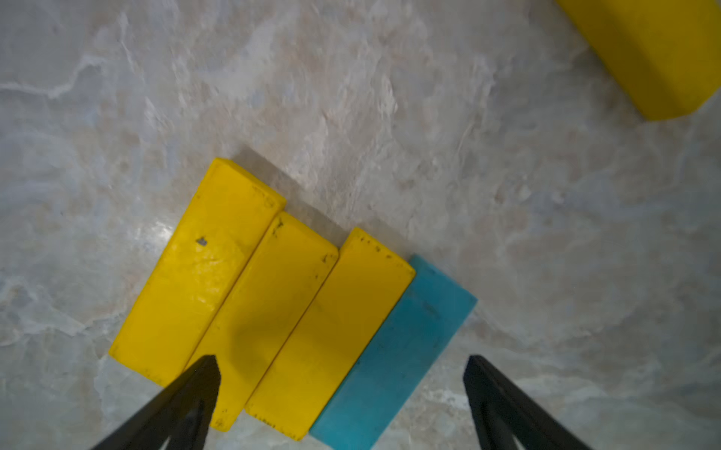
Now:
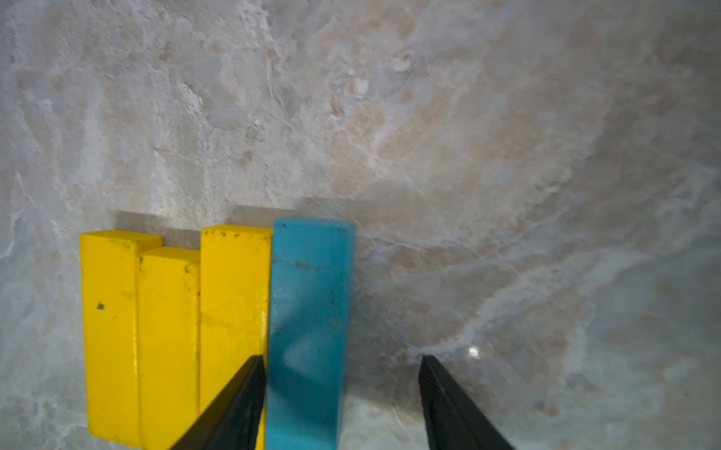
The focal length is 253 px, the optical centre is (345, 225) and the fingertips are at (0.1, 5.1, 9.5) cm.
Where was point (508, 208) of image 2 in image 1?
[559, 331]
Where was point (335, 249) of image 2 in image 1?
[459, 310]
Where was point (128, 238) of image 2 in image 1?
[271, 194]
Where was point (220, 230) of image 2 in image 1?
[375, 243]
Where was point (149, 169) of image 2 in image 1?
[306, 130]
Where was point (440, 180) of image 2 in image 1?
[533, 291]
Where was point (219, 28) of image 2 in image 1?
[449, 60]
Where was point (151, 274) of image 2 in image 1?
[283, 243]
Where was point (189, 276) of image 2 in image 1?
[323, 266]
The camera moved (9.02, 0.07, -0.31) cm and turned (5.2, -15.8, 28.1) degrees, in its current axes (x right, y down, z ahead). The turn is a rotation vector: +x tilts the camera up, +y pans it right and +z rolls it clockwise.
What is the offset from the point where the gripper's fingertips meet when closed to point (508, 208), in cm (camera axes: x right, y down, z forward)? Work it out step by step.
Match in image 1: (559, 331)
Lens distortion: small
Without the rotation = (559, 331) rotated by (-5.2, 15.8, -28.1) degrees = (779, 220)
Parallax in x = 779 − 508 = 271 px
Pixels from centre = 779 − 345 = 434 px
Depth = (focal length × move right − pixels from centre × move ahead) ÷ parallax = (253 × 9.02 − 434 × (-0.31)) ÷ 271 = (2282.06 − (-134.54)) ÷ 271 = 2416.6 ÷ 271 = 8.9 cm
Right of the camera = (x − centre x) × depth ÷ focal length = (508 − 345) × 8.9 ÷ 253 = 5.7 cm
Down from the camera = (y − centre y) × depth ÷ focal length = (208 − 225) × 8.9 ÷ 253 = -0.6 cm
From the fingertips = (right, down, depth) − fingertips = (5.7, -0.6, 8.9) − (0.1, 5.1, 9.5) = (5.6, -5.7, -0.6) cm
Would closing now pinch that exact spot? no
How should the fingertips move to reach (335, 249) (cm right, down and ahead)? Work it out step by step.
Match in image 1: (459, 310)
Lens distortion: small
Without the rotation = (459, 310) rotated by (-5.2, 15.8, -28.1) degrees = (603, 257)
Parallax in x = 603 − 335 = 268 px
Pixels from centre = 603 − 345 = 258 px
Depth = (focal length × move right − pixels from centre × move ahead) ÷ parallax = (253 × 9.02 − 258 × (-0.31)) ÷ 268 = (2282.06 − (-79.98)) ÷ 268 = 2362.04 ÷ 268 = 8.8 cm
Right of the camera = (x − centre x) × depth ÷ focal length = (335 − 345) × 8.8 ÷ 253 = -0.3 cm
Down from the camera = (y − centre y) × depth ÷ focal length = (249 − 225) × 8.8 ÷ 253 = 0.8 cm
From the fingertips = (right, down, depth) − fingertips = (-0.3, 0.8, 8.8) − (0.1, 5.1, 9.5) = (-0.4, -4.3, -0.7) cm
Would closing now pinch that exact spot? no
